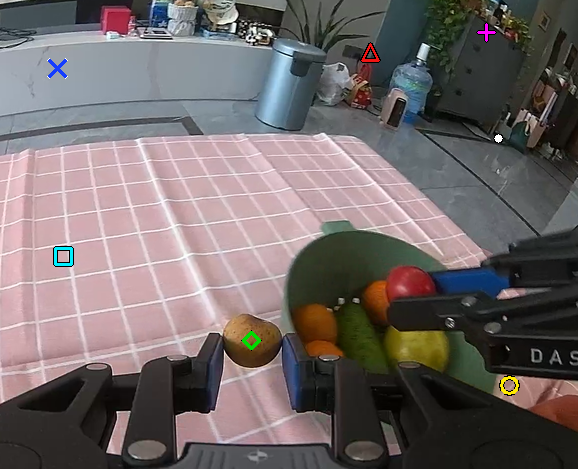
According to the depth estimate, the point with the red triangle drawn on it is 228.0 centimetres from the camera.
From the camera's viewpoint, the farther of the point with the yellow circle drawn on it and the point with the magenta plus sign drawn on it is the point with the magenta plus sign drawn on it.
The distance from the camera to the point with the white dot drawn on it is 318.7 centimetres.
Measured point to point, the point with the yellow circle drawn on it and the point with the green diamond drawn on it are 36.1 centimetres apart.
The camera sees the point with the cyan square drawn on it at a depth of 31.0 centimetres.
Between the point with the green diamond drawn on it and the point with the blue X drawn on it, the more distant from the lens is the point with the blue X drawn on it.
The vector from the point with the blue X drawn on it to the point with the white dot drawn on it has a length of 365.2 centimetres.
